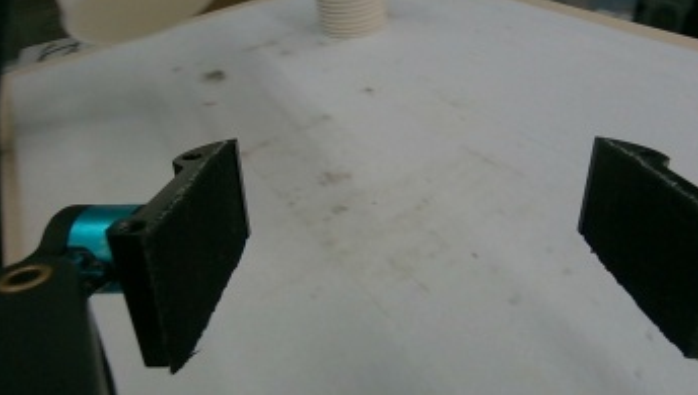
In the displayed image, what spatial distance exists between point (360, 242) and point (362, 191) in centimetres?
4.2

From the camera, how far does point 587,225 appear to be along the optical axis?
3.97 inches

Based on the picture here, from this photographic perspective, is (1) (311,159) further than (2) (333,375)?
Yes

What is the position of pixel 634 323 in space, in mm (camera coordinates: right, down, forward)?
(125, 55, 185)

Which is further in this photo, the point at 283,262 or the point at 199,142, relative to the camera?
the point at 199,142

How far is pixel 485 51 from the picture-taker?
0.40m

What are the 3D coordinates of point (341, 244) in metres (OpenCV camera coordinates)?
(-0.003, 0.025, 0.243)

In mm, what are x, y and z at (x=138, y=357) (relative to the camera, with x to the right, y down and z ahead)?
(-95, 73, 208)

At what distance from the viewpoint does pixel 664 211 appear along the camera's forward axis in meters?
0.07

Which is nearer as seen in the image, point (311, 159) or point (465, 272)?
point (465, 272)

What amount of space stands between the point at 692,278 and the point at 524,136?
24.0cm

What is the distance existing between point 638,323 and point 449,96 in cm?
21.5

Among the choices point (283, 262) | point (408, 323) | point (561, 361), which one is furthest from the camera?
point (283, 262)

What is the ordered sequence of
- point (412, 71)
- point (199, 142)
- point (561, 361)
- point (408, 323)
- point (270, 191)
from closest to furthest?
point (561, 361)
point (408, 323)
point (270, 191)
point (199, 142)
point (412, 71)

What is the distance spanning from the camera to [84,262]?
0.08m

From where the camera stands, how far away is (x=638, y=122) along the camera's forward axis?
0.29 m

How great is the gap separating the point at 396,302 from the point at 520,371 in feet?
0.20

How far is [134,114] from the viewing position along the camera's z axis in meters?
0.38

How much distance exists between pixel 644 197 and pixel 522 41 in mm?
371

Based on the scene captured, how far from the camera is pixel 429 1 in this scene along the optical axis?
0.51 metres

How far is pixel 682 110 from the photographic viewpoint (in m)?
0.29

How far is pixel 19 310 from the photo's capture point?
6.2 cm

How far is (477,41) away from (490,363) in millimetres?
327
